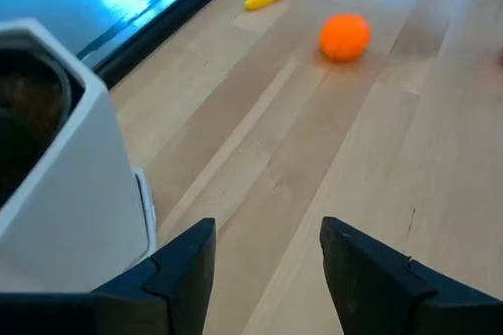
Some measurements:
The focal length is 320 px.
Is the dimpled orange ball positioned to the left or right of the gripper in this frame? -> Confirmed: right.
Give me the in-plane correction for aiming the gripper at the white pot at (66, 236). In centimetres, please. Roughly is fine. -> You'd go 8 cm left and 2 cm down.
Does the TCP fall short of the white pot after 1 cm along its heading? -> Yes.
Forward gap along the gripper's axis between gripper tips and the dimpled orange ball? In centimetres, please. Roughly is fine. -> Approximately 27 cm.
